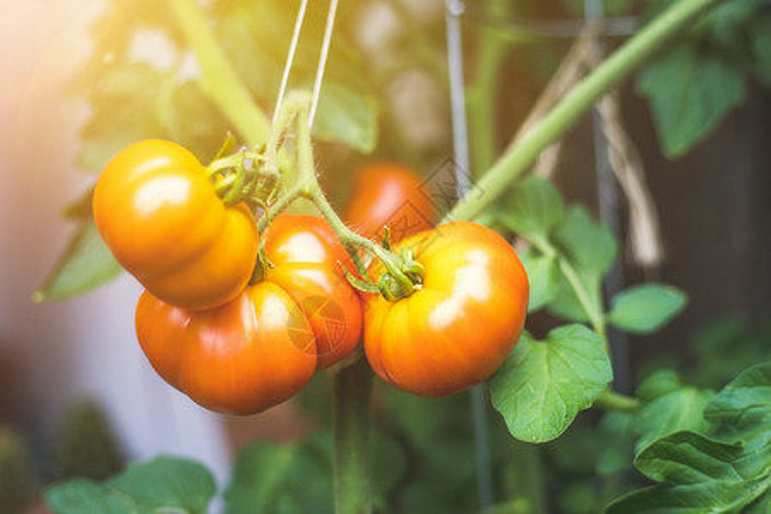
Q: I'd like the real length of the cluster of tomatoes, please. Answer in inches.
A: approximately 6.1 inches
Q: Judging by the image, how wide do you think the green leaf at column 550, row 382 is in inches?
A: approximately 1.4 inches
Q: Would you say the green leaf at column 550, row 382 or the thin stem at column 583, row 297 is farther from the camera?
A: the thin stem
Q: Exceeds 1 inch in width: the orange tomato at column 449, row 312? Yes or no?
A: yes
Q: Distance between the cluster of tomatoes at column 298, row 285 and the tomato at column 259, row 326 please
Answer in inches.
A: approximately 0.9 inches
